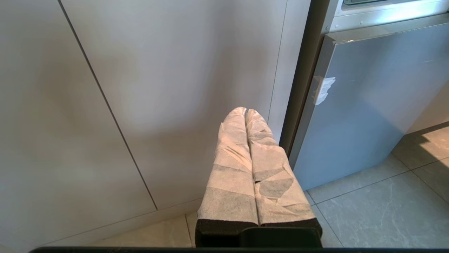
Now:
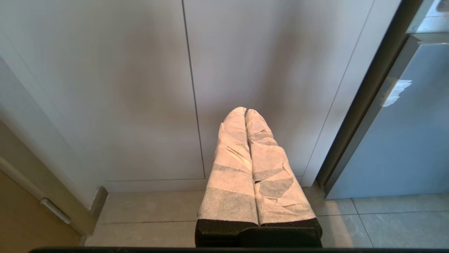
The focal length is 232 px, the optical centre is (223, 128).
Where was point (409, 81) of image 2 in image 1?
[333, 78]
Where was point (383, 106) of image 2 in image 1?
[316, 104]
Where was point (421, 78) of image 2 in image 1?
[343, 74]
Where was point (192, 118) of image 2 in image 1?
[124, 154]
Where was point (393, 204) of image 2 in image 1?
[342, 186]
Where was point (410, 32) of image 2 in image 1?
[325, 32]
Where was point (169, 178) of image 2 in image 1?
[116, 221]
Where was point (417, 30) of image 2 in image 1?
[330, 29]
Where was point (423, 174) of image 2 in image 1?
[361, 154]
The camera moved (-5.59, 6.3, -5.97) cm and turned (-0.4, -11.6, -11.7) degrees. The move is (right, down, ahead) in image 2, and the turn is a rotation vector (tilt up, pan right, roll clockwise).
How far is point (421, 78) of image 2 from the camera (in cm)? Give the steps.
Match in image 1: (343, 74)
Lens distortion: small
Without the rotation = (343, 74) rotated by (0.4, 11.6, 11.7) degrees = (421, 99)
Shift in y = 99 - 78 = 21 px
Pixels from centre = 99 - 128 = -29 px
Depth = (focal length * move down - pixels from centre * move ahead) / shift = (232 * 6.3 - (-29) * (-5.97)) / 21 = (1461.6 - 173.13) / 21 = 1288.47 / 21 = 61.4 cm
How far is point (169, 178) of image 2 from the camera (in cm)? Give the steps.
Match in image 1: (116, 221)
Lens distortion: small
Without the rotation = (116, 221) rotated by (0.4, 11.6, 11.7) degrees = (154, 195)
Shift in y = 195 - 178 = 17 px
Pixels from centre = 195 - 128 = 67 px
Depth = (focal length * move down - pixels from centre * move ahead) / shift = (232 * 6.3 - 67 * (-5.97)) / 17 = (1461.6 - (-399.99)) / 17 = 1861.59 / 17 = 109.5 cm
